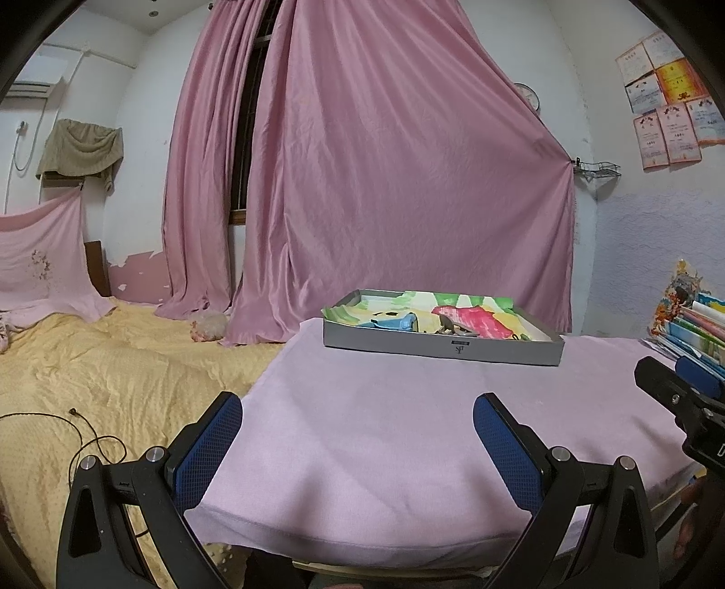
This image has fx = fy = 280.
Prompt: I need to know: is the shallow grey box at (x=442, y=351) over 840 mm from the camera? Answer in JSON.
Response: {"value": false}

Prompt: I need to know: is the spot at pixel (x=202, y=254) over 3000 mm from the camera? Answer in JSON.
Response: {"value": false}

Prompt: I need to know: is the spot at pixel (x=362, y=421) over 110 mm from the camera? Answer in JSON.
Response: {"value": true}

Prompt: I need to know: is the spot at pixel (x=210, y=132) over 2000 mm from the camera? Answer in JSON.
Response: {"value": false}

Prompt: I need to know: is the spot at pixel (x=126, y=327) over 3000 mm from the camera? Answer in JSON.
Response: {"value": false}

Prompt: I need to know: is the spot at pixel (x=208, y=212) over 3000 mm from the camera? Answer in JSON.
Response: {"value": false}

